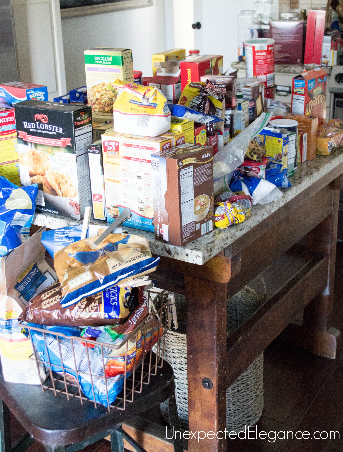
Operator: Who's closer to the camera, the woven rope basket near (241, 388) or the wire basket near (102, 379)?
Robot: The wire basket
Operator: Longest visible extent of the woven rope basket near (241, 388)?
Robot: 1.4 feet
Operator: Need depth of the snack bag near (85, 308) from the camera.
Robot: 5.0 feet
